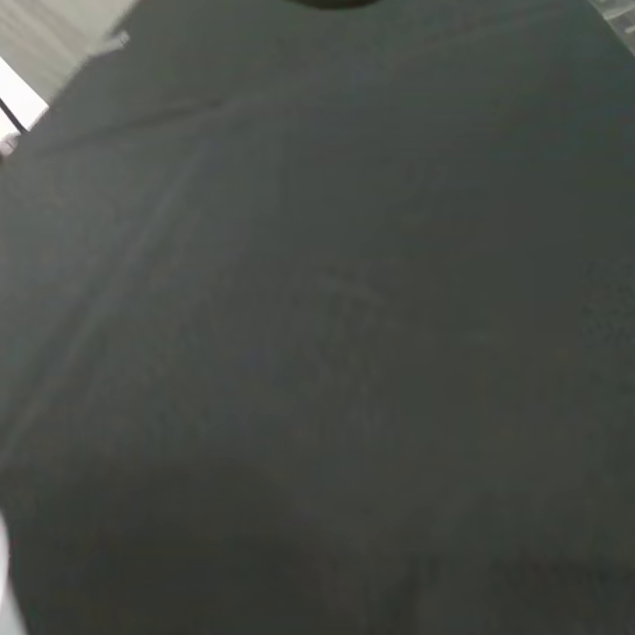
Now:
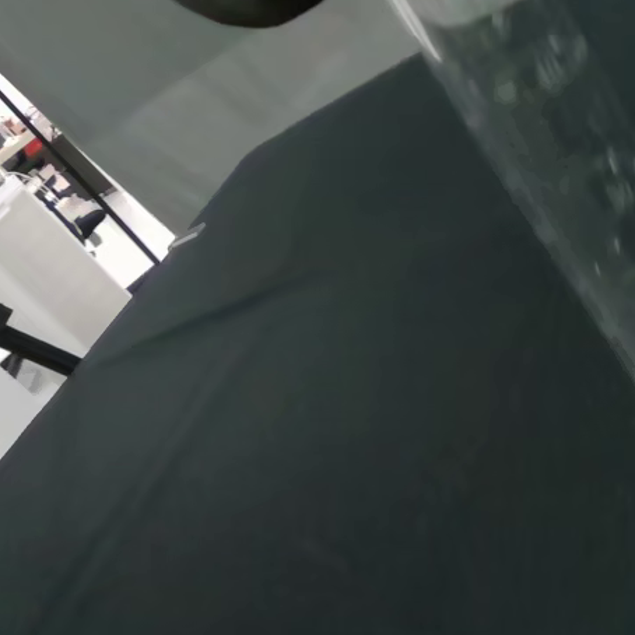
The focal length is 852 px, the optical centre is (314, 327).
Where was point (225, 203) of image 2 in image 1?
[151, 17]
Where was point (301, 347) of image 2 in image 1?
[279, 146]
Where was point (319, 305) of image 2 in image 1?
[292, 112]
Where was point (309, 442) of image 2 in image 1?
[308, 218]
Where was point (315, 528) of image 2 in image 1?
[329, 277]
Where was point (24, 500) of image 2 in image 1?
out of view
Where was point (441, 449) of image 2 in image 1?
[442, 219]
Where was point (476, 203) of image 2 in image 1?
[446, 35]
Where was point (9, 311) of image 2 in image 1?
out of view
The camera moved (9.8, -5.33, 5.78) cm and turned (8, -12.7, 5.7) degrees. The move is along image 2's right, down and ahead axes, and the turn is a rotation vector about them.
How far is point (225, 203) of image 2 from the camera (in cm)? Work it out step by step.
In image 1: (151, 17)
Lens distortion: small
Without the rotation = (151, 17) rotated by (-8, 12.7, -5.7) degrees = (322, 158)
Shift in x = 322 - 225 = 97 px
Pixels from centre = 322 - 314 = 8 px
Depth = (focal length * move right - pixels from centre * move ahead) / shift = (852 * 9.8 - 8 * 5.78) / 97 = (8349.6 - 46.24) / 97 = 8303.36 / 97 = 85.6 cm
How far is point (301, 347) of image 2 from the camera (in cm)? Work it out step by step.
In image 1: (279, 146)
Lens distortion: small
Without the rotation = (279, 146) rotated by (-8, 12.7, -5.7) degrees = (456, 261)
Shift in x = 456 - 301 = 155 px
Pixels from centre = 456 - 314 = 142 px
Depth = (focal length * move right - pixels from centre * move ahead) / shift = (852 * 9.8 - 142 * 5.78) / 155 = (8349.6 - 820.76) / 155 = 7528.84 / 155 = 48.6 cm
